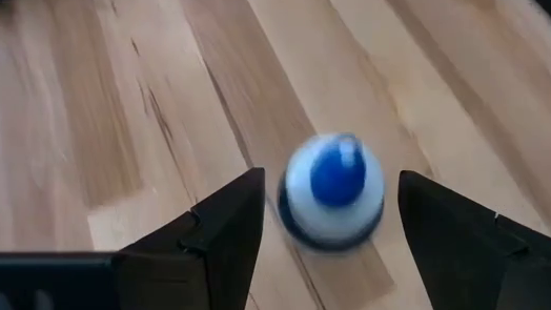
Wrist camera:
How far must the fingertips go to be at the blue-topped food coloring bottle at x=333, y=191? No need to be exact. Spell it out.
Thirty millimetres
